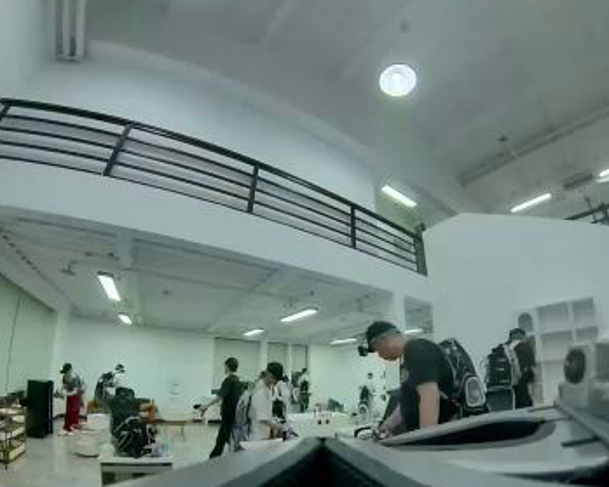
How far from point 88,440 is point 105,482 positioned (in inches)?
99.56

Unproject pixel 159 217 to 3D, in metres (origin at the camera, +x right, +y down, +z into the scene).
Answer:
(-1.312, -0.281, 2.305)

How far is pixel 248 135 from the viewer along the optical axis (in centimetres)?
362.4

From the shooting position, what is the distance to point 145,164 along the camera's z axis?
103.94 inches

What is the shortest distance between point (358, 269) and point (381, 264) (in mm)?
481

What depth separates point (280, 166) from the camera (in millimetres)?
3710

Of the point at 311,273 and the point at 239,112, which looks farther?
the point at 239,112

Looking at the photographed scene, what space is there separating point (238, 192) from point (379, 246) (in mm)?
2225

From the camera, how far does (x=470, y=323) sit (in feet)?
10.76

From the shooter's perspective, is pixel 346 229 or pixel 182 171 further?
pixel 346 229

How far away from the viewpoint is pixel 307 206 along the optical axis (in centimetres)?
358.8

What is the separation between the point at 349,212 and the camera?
402.8 centimetres

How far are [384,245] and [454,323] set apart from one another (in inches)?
65.58

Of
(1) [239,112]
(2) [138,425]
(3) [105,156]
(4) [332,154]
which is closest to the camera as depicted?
(2) [138,425]

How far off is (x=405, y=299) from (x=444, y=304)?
66.7 centimetres

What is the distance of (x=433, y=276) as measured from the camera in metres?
4.14

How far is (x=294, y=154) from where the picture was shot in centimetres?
395.4

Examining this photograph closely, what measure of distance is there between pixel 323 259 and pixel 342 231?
0.80 meters

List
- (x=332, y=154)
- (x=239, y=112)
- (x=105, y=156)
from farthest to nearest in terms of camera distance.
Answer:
(x=332, y=154), (x=239, y=112), (x=105, y=156)

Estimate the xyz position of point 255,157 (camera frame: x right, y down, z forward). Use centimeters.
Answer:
(-64.0, -114.1, 352.9)

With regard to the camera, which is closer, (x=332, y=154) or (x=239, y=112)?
(x=239, y=112)

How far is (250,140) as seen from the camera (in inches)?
141.70

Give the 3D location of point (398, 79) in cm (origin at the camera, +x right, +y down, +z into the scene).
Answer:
(128.6, -241.1, 353.8)
